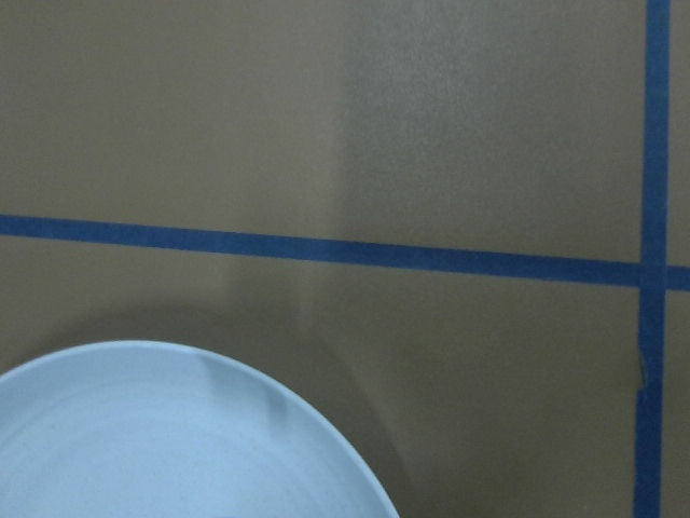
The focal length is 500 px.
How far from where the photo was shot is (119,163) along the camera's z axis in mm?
234

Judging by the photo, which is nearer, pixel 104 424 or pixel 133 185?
pixel 104 424

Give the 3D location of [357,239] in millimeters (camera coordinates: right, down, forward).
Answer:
(5, -8, 217)

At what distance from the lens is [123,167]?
0.767 feet

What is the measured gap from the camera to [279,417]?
0.632ft

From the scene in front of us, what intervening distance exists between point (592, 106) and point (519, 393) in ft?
0.41

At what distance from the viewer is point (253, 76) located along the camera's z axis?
232 millimetres

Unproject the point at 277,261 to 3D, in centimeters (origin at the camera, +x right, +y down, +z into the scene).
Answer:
(-3.0, 0.2, 22.0)

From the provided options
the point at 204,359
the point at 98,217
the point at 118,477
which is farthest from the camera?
the point at 98,217

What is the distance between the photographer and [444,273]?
211 millimetres

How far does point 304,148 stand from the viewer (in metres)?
0.23

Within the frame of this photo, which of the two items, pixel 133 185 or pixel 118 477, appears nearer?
pixel 118 477

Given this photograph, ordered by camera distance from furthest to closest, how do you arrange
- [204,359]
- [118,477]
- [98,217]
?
[98,217], [118,477], [204,359]

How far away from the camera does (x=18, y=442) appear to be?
0.678ft

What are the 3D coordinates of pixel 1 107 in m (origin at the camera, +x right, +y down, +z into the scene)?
(-0.171, -0.074, 0.246)

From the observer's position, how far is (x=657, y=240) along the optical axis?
0.666ft

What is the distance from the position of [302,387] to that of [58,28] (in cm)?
21.4

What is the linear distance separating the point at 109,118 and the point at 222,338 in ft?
0.39

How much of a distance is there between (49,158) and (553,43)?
23.9 cm

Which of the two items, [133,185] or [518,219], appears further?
[133,185]

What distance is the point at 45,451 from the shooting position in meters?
0.21

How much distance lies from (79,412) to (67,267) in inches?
2.64

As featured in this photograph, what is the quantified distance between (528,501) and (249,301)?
14.0 cm
